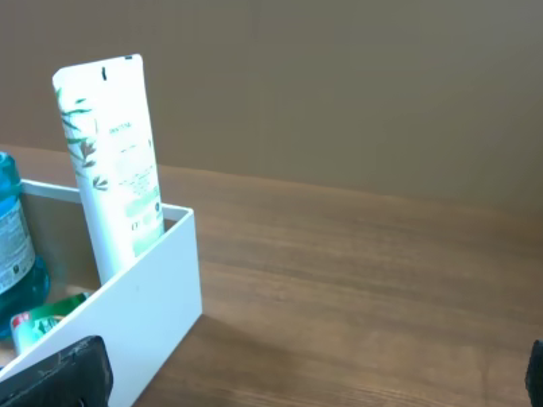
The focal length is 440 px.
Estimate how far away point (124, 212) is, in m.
0.283
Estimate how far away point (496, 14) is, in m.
0.500
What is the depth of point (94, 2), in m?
0.583
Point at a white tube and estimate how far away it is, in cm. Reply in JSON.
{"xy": [99, 86], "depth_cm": 25.6}
